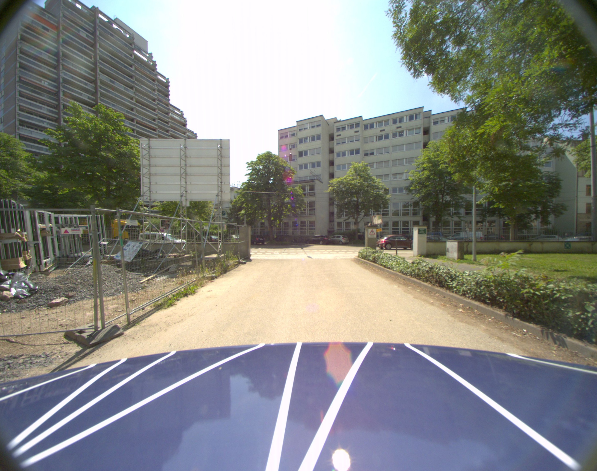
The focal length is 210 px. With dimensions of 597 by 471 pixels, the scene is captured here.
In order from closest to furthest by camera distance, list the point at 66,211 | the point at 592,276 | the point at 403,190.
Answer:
the point at 592,276, the point at 66,211, the point at 403,190

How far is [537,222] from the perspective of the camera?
131 ft

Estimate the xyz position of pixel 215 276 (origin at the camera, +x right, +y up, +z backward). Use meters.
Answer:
(-3.20, -1.47, -7.93)

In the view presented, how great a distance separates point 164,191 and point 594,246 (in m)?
25.8

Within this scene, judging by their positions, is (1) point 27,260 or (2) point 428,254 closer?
(1) point 27,260

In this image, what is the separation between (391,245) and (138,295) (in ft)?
64.9

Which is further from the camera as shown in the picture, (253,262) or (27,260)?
(253,262)

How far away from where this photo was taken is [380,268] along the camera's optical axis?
837cm

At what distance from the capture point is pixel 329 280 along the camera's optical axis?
7.38 m

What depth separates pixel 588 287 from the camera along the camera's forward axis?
18.0 ft

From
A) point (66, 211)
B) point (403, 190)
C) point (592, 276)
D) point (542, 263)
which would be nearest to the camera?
point (592, 276)

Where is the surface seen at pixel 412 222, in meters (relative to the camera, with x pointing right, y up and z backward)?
(21.80, 3.01, -40.63)

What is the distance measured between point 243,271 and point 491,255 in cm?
1437

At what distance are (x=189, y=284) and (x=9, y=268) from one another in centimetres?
460

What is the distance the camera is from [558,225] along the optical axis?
4187 cm

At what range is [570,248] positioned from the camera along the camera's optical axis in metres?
12.7

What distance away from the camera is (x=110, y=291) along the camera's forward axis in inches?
239

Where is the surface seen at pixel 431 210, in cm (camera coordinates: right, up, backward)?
(2249, 463, -3572)

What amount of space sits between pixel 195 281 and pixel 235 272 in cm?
252

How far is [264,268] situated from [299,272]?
2125 mm

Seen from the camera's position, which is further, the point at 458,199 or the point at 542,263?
the point at 458,199

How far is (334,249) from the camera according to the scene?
889 inches

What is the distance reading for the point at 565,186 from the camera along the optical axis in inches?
1610
